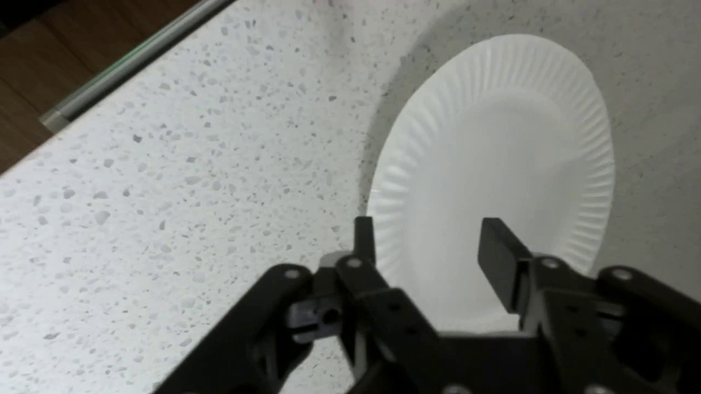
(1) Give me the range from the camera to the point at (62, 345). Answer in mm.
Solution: 168 mm
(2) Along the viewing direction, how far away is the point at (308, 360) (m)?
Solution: 0.231 m
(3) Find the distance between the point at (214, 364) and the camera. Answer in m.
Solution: 0.083 m
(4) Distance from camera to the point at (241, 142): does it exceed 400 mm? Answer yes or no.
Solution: no
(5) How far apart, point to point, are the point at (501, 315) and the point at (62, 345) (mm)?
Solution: 266 mm
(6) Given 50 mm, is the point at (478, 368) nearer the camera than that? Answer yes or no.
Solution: no
